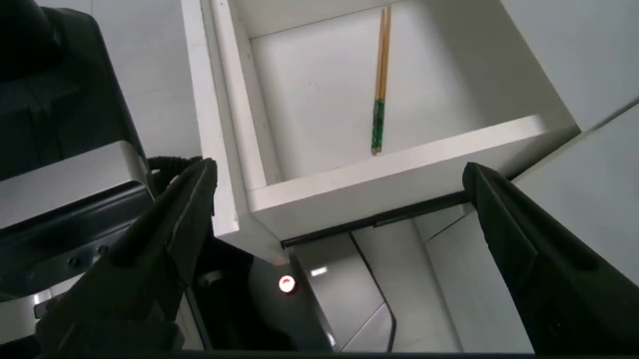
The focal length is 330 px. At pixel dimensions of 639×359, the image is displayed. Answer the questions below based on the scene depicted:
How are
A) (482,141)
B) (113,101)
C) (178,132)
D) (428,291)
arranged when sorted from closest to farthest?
(482,141)
(113,101)
(428,291)
(178,132)

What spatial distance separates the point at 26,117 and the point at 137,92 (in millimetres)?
731

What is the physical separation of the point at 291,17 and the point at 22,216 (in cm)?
39.3

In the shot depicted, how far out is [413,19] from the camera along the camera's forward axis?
49.3 cm

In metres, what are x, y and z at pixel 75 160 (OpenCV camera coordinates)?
(-0.235, -0.016, 0.315)

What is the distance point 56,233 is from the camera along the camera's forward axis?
0.298 metres

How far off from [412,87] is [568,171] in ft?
0.883

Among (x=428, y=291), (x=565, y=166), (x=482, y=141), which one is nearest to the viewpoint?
(x=565, y=166)

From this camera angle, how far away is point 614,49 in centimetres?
16.1

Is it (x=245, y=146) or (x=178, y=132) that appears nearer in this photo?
(x=245, y=146)

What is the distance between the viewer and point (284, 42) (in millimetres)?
490

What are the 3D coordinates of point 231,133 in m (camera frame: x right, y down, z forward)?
(-0.076, -0.038, 0.287)

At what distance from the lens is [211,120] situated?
0.263 metres

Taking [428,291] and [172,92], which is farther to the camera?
[172,92]

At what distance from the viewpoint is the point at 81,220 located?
0.302 m

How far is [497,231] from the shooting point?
103 millimetres

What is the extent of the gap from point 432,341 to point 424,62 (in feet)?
1.798

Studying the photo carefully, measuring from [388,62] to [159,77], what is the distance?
0.806 meters

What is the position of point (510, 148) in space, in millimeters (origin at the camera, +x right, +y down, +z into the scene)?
(158, -23, 269)

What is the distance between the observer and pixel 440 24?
48.3 cm

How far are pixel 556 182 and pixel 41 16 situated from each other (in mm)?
490

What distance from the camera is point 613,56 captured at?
0.532 ft

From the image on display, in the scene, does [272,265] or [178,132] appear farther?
[178,132]
